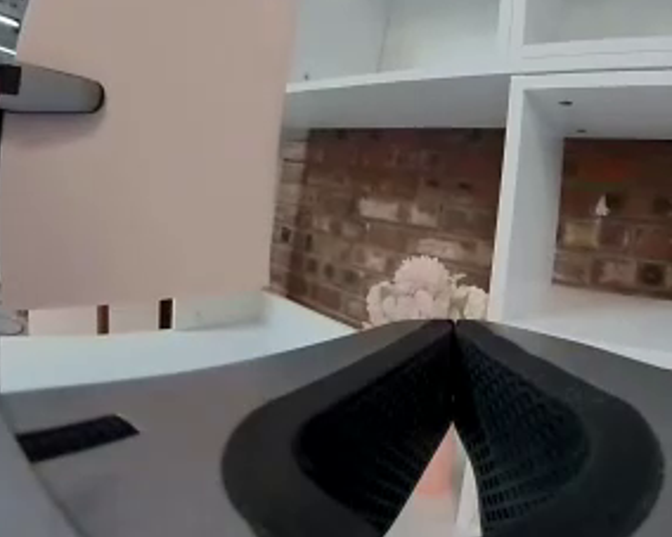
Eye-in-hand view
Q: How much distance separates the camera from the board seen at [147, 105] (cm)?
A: 27.8 cm
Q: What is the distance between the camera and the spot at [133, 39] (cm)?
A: 25.2 cm
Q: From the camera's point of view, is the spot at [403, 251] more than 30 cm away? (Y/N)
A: Y
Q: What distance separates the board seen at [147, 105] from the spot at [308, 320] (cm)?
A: 65.1 cm
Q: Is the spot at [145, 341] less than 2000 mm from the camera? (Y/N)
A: Y
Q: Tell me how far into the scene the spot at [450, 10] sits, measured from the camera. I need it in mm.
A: 557 mm
